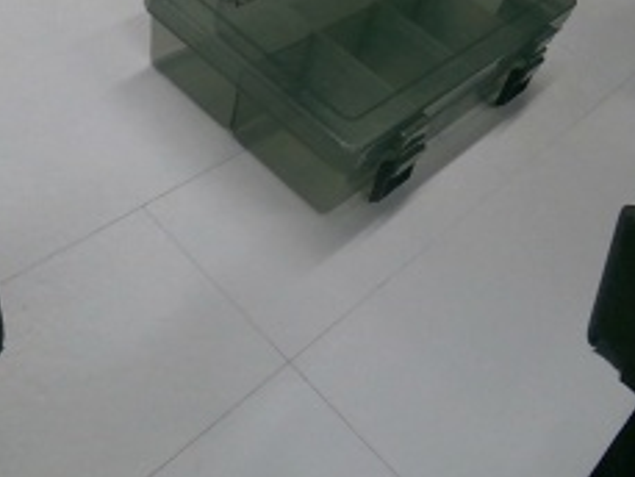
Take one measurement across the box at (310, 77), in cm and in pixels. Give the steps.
Physical span ≈ 18.9 cm
Endpoints: (170, 77), (528, 77)
Span in the image = 528 - 170 = 358 px
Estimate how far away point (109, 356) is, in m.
0.22
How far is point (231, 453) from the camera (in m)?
0.21
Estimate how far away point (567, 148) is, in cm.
33.5
